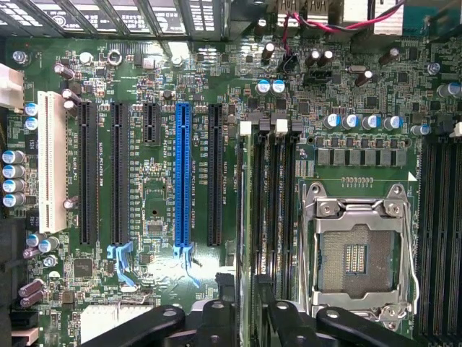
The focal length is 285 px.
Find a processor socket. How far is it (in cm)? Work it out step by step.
Location: (357, 252)
Edge pixels: (298, 254), (412, 256)
Apparent span = √((412 − 298)² + (256 − 254)²) = 114 px
Physical span ≈ 7.9 cm
Depth = focal length × physical span / apparent span = 285 × 7.9 / 114 = 19.8 cm
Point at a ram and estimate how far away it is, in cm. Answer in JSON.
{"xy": [248, 216], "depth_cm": 19.0}
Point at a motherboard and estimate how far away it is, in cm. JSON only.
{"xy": [152, 210], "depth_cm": 19.0}
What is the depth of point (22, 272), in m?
0.18
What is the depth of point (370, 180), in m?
0.19
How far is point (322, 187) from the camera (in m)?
0.19
